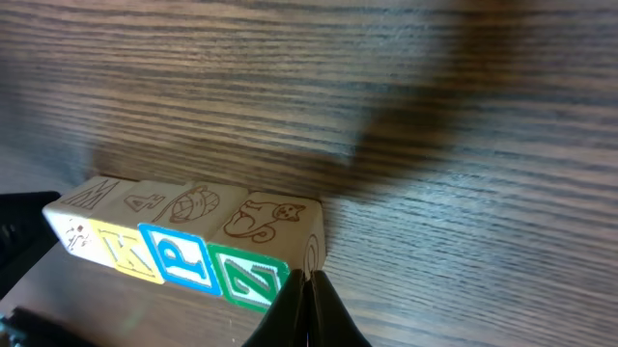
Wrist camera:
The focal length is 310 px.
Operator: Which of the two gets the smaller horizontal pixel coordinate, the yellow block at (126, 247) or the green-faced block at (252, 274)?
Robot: the yellow block
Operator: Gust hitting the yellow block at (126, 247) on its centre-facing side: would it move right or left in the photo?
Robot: left
